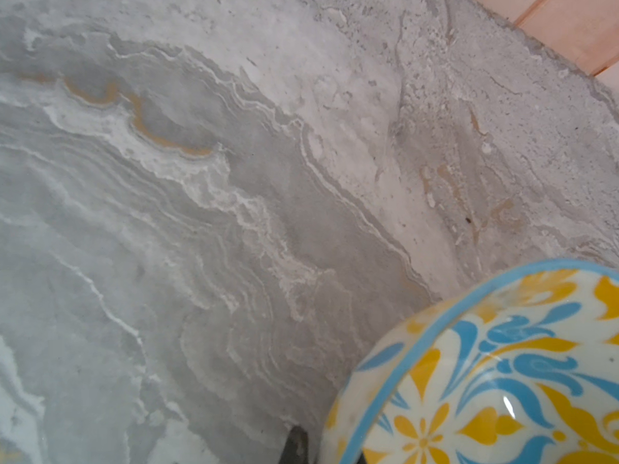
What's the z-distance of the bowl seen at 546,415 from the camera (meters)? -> Approximately 0.121 meters.
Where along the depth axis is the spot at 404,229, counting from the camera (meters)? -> Its depth is about 0.141 meters.
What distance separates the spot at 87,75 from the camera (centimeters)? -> 11.9 centimeters, roughly.
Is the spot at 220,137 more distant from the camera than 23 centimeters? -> No.
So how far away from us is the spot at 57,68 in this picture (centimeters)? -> Its depth is about 11.7 centimeters.
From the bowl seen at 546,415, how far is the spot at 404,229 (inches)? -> About 3.3 inches, straight-line.
